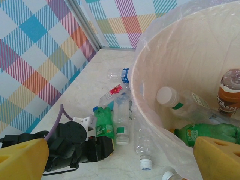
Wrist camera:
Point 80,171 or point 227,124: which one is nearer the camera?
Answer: point 227,124
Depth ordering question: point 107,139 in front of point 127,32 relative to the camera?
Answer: Yep.
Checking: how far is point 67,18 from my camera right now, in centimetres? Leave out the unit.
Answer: 76.7
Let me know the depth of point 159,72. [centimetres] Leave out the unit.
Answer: 30.3
